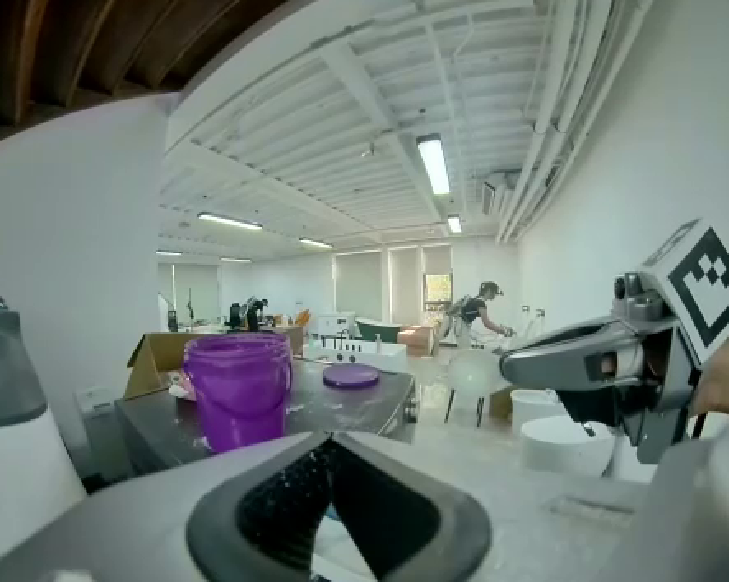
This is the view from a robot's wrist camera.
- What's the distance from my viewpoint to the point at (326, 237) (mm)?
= 4463
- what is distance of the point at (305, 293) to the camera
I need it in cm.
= 455.8
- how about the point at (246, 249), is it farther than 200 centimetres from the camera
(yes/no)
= yes
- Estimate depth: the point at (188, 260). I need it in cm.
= 397.2
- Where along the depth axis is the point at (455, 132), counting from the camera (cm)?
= 181.7
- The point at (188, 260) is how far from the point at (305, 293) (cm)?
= 235.2
